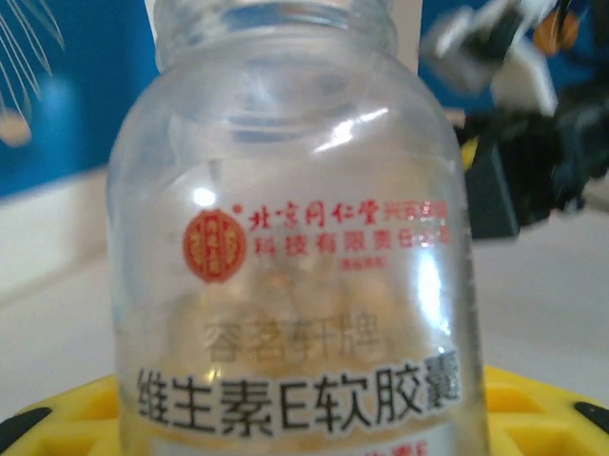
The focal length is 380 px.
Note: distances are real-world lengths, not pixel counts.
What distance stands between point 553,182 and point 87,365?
0.46 metres

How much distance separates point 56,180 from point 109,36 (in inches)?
8.87

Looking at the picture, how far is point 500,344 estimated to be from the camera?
383 mm

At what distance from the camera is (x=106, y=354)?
415mm

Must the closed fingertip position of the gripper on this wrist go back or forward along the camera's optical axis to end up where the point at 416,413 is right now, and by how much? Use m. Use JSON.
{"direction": "back", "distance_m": 0.044}

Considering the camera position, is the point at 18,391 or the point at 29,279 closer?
the point at 18,391

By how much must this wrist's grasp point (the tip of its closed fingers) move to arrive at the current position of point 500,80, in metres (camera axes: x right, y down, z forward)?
(0.110, -0.119, 0.119)

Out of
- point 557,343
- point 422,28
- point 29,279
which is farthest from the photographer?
point 422,28

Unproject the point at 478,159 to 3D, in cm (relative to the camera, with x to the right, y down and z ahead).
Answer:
(9.4, -3.7, 20.2)

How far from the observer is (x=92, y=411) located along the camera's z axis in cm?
6.3

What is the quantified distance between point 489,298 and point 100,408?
1.509 ft

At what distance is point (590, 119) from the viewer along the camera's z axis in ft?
0.66

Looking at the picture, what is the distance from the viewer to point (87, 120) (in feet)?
1.80

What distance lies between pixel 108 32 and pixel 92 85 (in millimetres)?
82

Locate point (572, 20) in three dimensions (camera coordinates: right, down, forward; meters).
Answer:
(0.412, -0.319, 0.571)

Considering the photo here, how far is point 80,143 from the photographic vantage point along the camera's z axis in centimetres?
55.0

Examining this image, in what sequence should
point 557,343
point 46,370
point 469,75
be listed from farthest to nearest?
1. point 46,370
2. point 557,343
3. point 469,75

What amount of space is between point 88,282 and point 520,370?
55.7 centimetres

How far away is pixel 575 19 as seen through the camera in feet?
1.87

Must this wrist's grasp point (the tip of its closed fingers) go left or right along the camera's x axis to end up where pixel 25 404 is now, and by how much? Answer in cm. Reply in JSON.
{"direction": "left", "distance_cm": 27.8}

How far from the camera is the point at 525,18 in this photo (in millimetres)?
187

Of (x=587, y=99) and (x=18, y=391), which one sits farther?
(x=18, y=391)

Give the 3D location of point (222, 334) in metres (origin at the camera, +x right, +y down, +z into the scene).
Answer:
(-0.011, 0.014, 0.049)

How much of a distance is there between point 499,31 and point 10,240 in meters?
0.61

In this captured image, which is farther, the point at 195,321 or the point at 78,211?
the point at 78,211

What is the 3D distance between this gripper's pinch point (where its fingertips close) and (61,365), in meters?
0.43

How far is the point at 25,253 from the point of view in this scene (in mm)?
528
